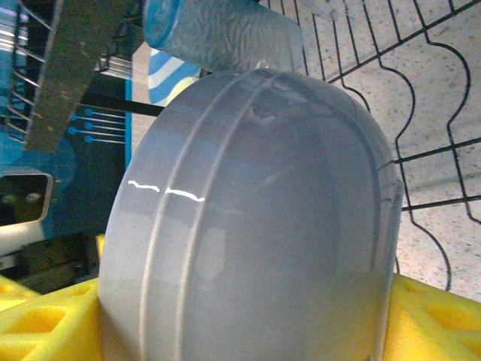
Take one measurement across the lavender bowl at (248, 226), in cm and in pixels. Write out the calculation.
Physical size ≈ 7.9 cm
Opposite edges: (110, 215), (400, 215)
Size in pixels = 400 − 110 = 290 px
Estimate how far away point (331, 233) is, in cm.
6.8
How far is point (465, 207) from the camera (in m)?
0.211
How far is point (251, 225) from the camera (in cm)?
6.4
